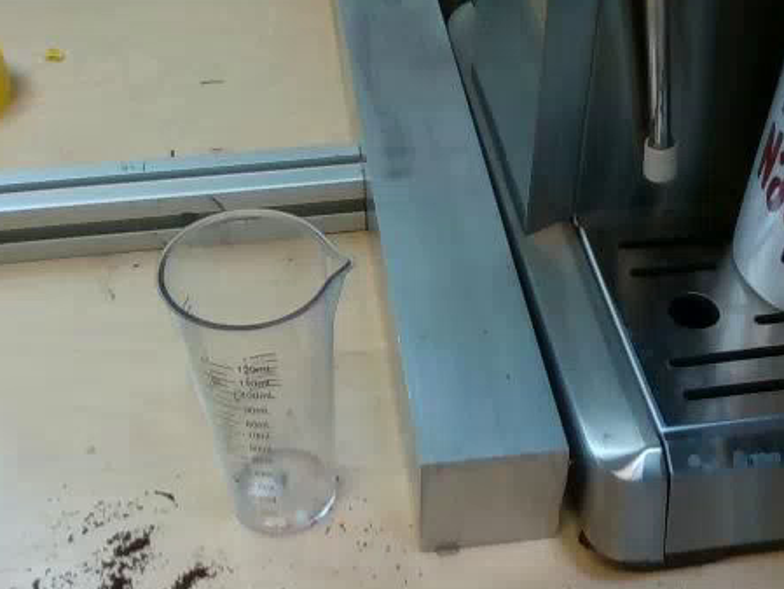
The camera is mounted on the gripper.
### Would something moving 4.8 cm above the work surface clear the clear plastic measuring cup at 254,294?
no

